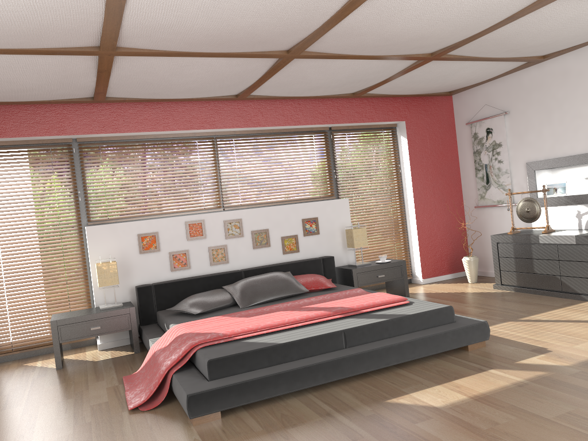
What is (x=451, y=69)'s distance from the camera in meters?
5.08

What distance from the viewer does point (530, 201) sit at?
542 centimetres

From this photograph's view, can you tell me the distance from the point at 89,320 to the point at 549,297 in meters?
4.33

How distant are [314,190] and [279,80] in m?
1.74

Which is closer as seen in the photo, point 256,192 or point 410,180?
point 256,192

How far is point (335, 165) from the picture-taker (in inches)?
249

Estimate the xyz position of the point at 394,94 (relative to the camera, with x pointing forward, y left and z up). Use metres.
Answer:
(6.08, -1.20, 1.50)

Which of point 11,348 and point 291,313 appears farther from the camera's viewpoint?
point 11,348

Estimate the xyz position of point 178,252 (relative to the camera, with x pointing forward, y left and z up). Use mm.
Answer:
(5225, 1181, -333)

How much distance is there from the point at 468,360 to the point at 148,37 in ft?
9.87

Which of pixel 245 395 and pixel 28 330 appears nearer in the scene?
pixel 245 395

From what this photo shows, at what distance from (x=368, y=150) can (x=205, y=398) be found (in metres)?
4.34

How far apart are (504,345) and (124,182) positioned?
153 inches

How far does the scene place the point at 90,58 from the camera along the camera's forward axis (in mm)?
3659

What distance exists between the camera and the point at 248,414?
292cm

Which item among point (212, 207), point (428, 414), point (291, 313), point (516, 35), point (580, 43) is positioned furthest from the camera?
point (212, 207)

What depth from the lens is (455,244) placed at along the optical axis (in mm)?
6760

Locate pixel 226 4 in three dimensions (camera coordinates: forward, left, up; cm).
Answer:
(288, 38, 122)

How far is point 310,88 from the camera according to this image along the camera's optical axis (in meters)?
5.08

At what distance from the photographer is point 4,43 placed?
3137mm

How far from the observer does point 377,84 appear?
17.7ft

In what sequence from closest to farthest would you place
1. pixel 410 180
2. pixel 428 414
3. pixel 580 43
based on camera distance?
pixel 428 414 < pixel 580 43 < pixel 410 180

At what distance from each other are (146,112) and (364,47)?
242 centimetres
